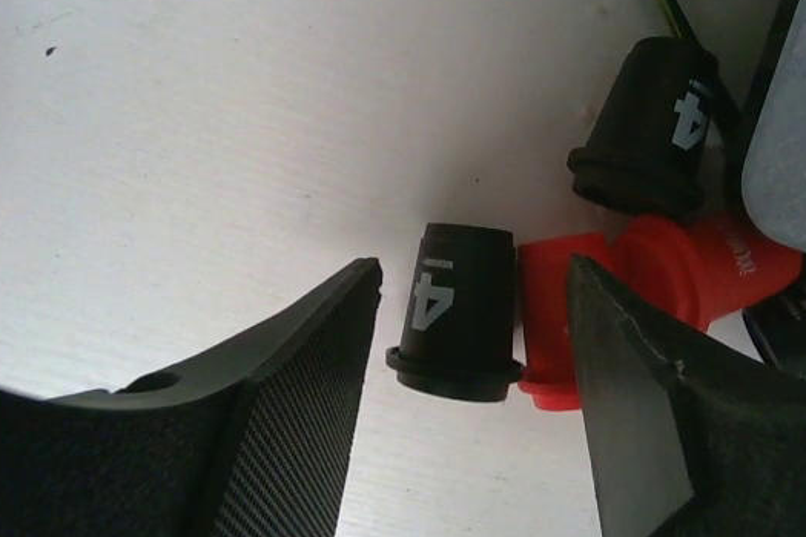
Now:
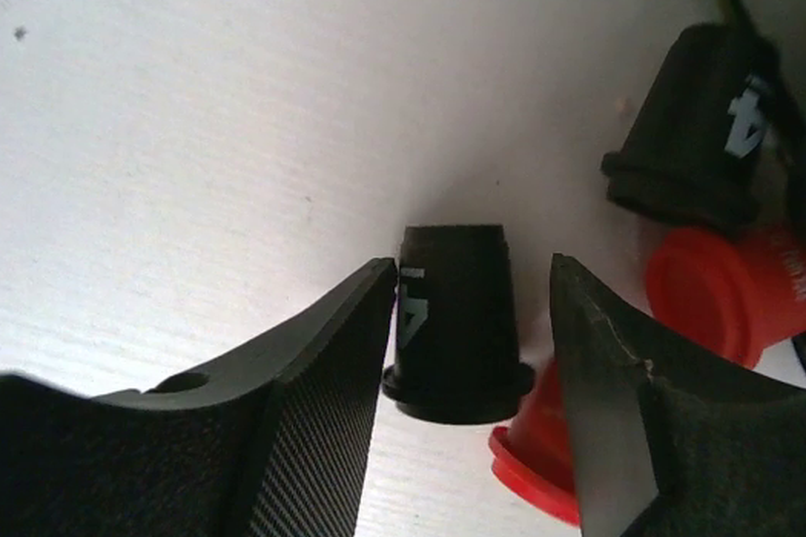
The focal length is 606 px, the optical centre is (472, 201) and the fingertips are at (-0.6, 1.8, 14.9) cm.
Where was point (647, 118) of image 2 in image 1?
[606, 118]
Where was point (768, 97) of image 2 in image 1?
[708, 99]
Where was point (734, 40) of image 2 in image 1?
[679, 50]
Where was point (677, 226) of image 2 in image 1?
[636, 214]
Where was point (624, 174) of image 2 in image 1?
[587, 167]
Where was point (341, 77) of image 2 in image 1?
[338, 88]
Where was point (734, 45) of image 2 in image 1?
[679, 54]
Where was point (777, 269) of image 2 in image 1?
[722, 249]
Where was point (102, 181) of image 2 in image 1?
[120, 183]
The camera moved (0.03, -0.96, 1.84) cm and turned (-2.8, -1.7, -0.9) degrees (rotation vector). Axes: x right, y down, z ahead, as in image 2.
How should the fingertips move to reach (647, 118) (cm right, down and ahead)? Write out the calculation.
Match in image 1: (606, 118)
Lens distortion: small
With the camera's turn undone = (606, 118) rotated by (2.8, 1.7, 0.9) degrees = (628, 89)
Parallax in y = 89 - 118 = -29 px
Pixels from centre = 89 - 201 = -112 px
Depth = (focal length * move down - pixels from centre * move ahead) / parallax = (606 * (-0.96) - (-112) * 1.84) / (-29) = (-581.76 - (-206.08)) / (-29) = -375.68 / (-29) = 13.0 cm
Right of the camera = (x - centre x) * depth / focal length = (647 - 472) * 13.0 / 606 = 3.8 cm
Down from the camera = (y - centre y) * depth / focal length = (118 - 201) * 13.0 / 606 = -1.8 cm
From the fingertips = (right, down, depth) - fingertips = (3.8, -1.8, 13.0) - (-0.6, 1.8, 14.9) = (4.4, -3.6, -1.9) cm
Between the fingers? no
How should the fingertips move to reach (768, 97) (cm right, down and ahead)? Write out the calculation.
Match in image 1: (708, 99)
Lens distortion: small
With the camera's turn undone = (708, 99) rotated by (2.8, 1.7, 0.9) degrees = (733, 71)
Parallax in x = 733 - 768 = -35 px
Pixels from centre = 733 - 472 = 261 px
Depth = (focal length * move right - pixels from centre * move ahead) / parallax = (606 * 0.03 - 261 * 1.84) / (-35) = (18.18 - 480.24) / (-35) = -462.06 / (-35) = 13.2 cm
Right of the camera = (x - centre x) * depth / focal length = (768 - 472) * 13.2 / 606 = 6.4 cm
Down from the camera = (y - centre y) * depth / focal length = (97 - 201) * 13.2 / 606 = -2.3 cm
From the fingertips = (right, down, depth) - fingertips = (6.4, -2.3, 13.2) - (-0.6, 1.8, 14.9) = (7.0, -4.1, -1.7) cm
Between the fingers? no
